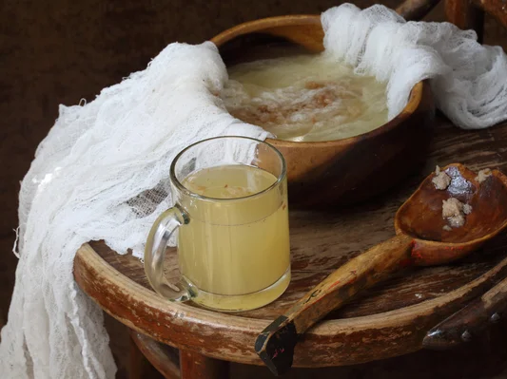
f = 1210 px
Does the glass mug surpass 5 cm in width?
(A) Yes
(B) No
A
Depth estimate for the wooden spoon, please.
(A) 218 cm
(B) 362 cm
(C) 131 cm
(D) 79 cm
D
What is the depth value of the glass mug?
(A) 75 cm
(B) 38 cm
A
